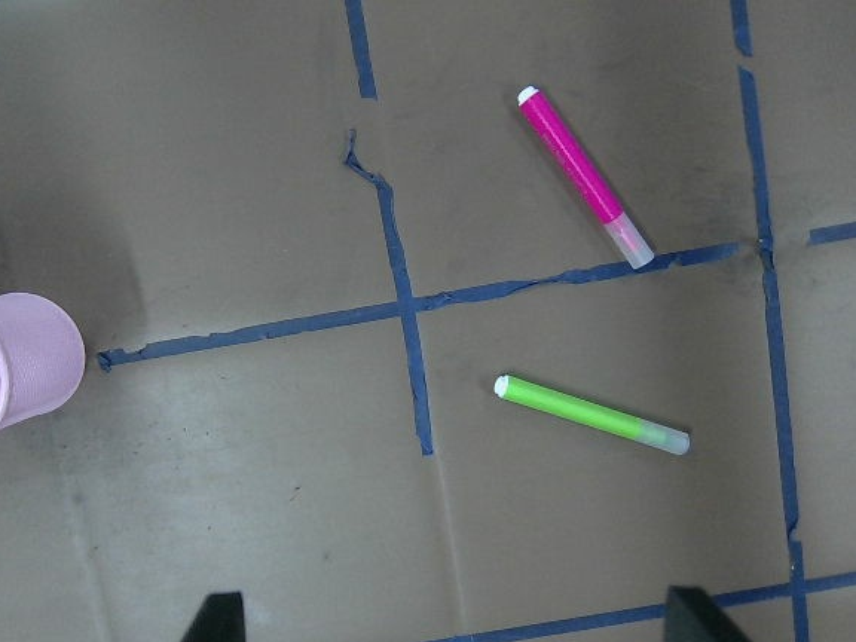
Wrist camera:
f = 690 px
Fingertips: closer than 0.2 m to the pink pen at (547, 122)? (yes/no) No.
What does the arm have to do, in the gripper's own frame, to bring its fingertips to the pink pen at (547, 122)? 0.079 m right, 0.179 m up, 0.285 m forward.
